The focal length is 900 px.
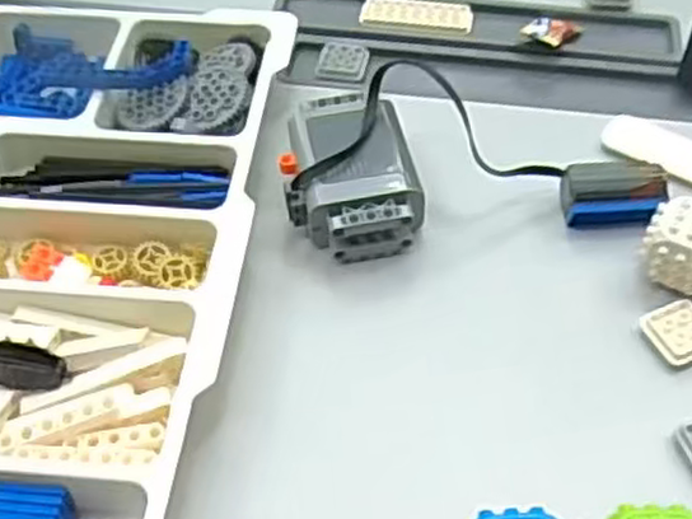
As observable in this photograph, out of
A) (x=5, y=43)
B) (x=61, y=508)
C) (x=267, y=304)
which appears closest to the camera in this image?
(x=61, y=508)

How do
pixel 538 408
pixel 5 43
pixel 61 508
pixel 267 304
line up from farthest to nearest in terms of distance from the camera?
pixel 5 43, pixel 267 304, pixel 538 408, pixel 61 508

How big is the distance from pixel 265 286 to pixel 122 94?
0.134 m

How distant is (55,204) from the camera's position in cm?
42.8

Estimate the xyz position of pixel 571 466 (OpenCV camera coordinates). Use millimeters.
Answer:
(89, 81, 353)

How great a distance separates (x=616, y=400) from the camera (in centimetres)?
37.3

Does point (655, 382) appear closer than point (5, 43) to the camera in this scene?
Yes

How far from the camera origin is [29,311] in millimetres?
391

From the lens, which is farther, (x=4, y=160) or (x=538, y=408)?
(x=4, y=160)

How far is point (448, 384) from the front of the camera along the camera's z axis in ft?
1.257

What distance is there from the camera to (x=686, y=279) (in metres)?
0.393

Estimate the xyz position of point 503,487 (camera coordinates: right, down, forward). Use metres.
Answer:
(0.061, 0.089, 0.350)

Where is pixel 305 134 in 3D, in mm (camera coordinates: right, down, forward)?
(-19, -61, 438)

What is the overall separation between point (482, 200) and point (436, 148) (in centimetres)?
3.5

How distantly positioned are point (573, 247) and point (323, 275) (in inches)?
4.69

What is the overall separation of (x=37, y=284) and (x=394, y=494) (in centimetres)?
18.0

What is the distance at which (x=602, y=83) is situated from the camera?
50.4 centimetres

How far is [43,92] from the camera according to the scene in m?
0.488

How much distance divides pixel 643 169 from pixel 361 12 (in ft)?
0.671

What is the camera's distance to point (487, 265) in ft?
1.392

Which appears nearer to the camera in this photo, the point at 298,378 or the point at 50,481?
the point at 50,481

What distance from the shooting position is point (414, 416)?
0.374 metres
